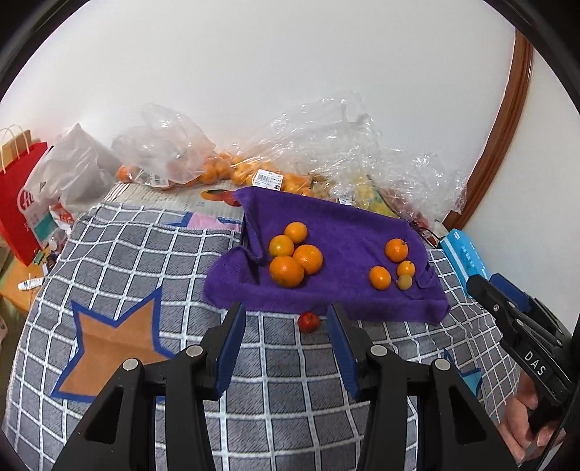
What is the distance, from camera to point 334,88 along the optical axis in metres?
0.37

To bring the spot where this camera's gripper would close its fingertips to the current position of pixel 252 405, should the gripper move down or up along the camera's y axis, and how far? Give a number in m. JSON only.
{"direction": "down", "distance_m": 0.106}

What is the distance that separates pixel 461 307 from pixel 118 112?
2.798 feet

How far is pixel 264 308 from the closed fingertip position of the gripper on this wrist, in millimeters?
118

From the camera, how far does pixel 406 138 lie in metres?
0.45

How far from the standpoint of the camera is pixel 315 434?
0.15 m

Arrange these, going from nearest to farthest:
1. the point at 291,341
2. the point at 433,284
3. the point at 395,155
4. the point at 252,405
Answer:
the point at 252,405
the point at 291,341
the point at 433,284
the point at 395,155

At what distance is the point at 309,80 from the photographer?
0.36 m

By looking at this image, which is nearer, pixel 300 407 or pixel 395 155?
pixel 300 407

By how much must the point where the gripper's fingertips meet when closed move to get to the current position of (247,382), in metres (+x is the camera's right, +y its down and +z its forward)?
(-0.036, 0.090, 0.054)

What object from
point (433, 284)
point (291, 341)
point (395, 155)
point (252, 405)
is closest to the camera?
point (252, 405)

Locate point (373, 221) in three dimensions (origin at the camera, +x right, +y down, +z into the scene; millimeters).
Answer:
(170, -58, 411)

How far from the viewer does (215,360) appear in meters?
0.07

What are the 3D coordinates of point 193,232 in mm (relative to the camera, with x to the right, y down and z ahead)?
(-136, -28, 306)

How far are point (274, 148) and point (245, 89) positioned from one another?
152mm

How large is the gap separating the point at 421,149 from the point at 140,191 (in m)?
0.67

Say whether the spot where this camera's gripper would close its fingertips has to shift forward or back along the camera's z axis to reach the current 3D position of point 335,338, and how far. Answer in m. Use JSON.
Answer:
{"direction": "back", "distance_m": 0.037}

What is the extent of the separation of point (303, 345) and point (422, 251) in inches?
11.61

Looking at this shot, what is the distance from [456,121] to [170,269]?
73.7 cm

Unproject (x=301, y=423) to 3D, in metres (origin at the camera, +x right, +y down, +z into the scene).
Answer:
(0.015, 0.160, 0.163)

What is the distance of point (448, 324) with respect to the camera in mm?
294

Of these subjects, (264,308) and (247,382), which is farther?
(264,308)

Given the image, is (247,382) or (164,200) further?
(164,200)

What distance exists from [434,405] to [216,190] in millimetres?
425

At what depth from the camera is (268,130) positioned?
374mm

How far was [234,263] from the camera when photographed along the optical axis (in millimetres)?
239

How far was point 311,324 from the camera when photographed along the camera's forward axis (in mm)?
235
